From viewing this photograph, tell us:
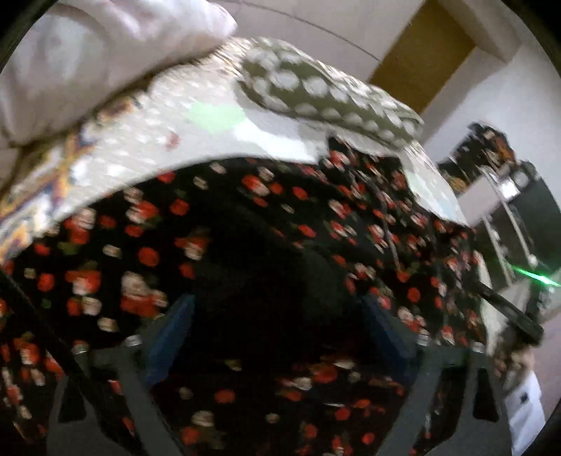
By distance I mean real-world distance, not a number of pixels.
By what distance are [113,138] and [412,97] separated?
3.352m

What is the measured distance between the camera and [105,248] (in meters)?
0.113

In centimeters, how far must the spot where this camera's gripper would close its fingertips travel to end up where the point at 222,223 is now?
7.0

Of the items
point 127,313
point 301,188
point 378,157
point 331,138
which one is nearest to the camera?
point 127,313

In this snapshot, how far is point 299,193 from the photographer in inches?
8.40

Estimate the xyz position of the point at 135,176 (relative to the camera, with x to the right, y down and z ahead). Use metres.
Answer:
(-0.132, -0.055, 0.162)

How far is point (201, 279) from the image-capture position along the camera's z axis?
13.5cm

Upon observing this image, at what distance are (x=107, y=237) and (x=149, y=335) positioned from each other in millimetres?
90

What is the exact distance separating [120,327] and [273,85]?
33.8cm

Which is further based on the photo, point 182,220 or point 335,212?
point 335,212

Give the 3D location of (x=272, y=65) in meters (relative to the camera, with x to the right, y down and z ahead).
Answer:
(-0.009, -0.252, 0.245)

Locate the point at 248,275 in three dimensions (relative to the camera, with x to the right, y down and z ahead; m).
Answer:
(-0.021, 0.028, 0.149)

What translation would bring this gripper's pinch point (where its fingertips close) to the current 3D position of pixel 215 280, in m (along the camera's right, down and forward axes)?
(-0.042, -0.005, 0.009)

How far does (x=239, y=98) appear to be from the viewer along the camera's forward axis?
1.010 feet

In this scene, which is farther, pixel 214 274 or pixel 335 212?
pixel 335 212

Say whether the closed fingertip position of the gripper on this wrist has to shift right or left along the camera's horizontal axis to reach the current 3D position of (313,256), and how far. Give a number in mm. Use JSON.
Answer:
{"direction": "right", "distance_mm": 31}

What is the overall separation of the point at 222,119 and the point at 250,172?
0.126m

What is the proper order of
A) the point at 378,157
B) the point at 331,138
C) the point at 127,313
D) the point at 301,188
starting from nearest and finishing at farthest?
1. the point at 127,313
2. the point at 301,188
3. the point at 331,138
4. the point at 378,157

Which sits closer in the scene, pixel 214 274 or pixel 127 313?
pixel 127 313

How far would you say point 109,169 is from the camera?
153 mm

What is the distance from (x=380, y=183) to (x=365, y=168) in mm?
37

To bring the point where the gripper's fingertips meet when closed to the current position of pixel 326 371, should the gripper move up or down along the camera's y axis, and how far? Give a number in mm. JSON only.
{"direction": "down", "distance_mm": 65}

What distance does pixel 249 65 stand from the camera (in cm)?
27.1

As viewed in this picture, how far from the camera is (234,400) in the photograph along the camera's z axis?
0.334 feet

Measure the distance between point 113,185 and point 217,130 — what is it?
0.478 feet

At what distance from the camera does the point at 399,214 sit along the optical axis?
10.41 inches

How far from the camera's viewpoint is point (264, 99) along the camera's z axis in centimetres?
28.9
